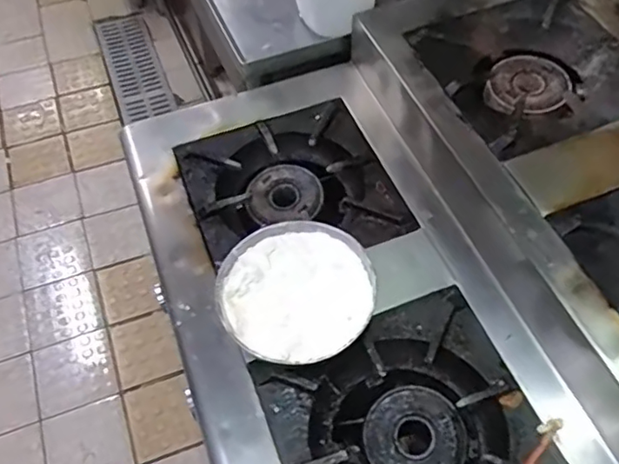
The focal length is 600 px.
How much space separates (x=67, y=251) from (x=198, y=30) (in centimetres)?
100.2

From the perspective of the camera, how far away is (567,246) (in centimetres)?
73.2

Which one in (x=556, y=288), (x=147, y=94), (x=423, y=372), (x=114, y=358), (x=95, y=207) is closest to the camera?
(x=556, y=288)

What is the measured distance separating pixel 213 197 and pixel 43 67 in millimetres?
1706

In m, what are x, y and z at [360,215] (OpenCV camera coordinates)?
(0.076, -0.024, 0.891)

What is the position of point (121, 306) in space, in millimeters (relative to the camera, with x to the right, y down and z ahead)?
(-545, 215, 1728)

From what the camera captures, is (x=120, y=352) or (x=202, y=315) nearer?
(x=202, y=315)

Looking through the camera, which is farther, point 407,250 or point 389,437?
point 407,250

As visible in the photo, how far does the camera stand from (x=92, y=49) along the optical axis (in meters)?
2.34

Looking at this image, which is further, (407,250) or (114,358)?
(114,358)

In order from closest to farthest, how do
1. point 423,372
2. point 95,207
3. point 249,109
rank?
point 423,372 → point 249,109 → point 95,207

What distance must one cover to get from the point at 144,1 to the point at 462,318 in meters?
2.13

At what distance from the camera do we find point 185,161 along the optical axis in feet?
3.14

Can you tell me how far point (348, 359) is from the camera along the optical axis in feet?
2.54

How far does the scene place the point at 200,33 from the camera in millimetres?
2282

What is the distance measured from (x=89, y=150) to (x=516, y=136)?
5.284 feet

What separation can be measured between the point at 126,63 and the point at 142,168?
156.9cm

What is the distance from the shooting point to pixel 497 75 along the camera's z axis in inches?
37.61

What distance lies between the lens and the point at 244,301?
30.98 inches

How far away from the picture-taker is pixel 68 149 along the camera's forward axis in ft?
6.75

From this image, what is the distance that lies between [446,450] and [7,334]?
53.27 inches

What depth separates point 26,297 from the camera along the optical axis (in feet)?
5.57

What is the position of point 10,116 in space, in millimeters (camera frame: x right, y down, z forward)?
(-1058, -411, 2115)
